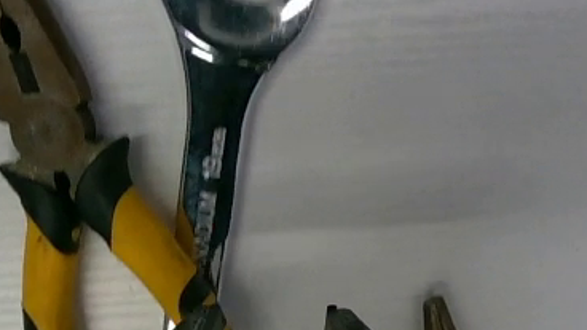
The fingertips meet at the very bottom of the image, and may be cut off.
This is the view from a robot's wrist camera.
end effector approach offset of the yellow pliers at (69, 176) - 1.1 in.
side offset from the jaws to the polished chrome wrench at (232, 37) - 0.4 in left.
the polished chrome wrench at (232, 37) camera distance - 5.9 in.
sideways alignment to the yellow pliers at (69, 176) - 1.9 in left.
